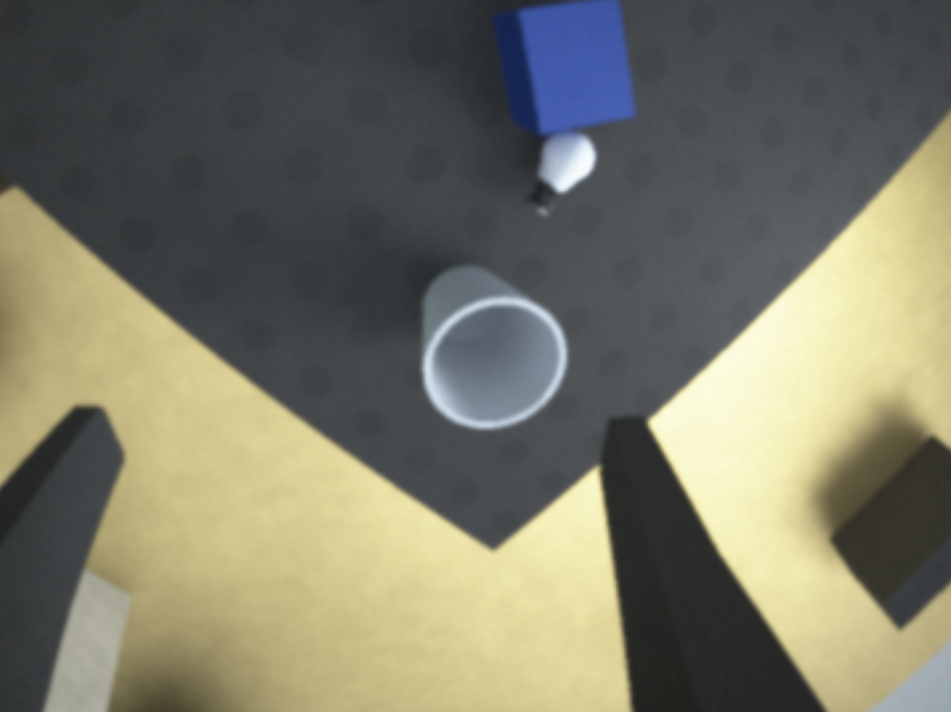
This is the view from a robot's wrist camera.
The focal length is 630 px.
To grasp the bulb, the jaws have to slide right.
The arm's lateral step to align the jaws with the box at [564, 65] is 7.4 centimeters to the right.
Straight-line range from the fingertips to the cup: 26.7 centimeters.
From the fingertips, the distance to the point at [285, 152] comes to 25.0 centimeters.
